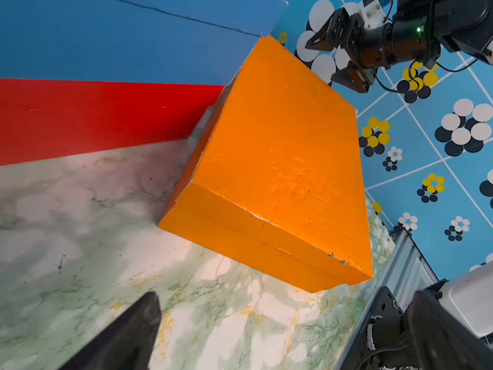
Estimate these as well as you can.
the orange shoebox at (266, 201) less than 300 millimeters from the end effector fingertips Answer: Yes
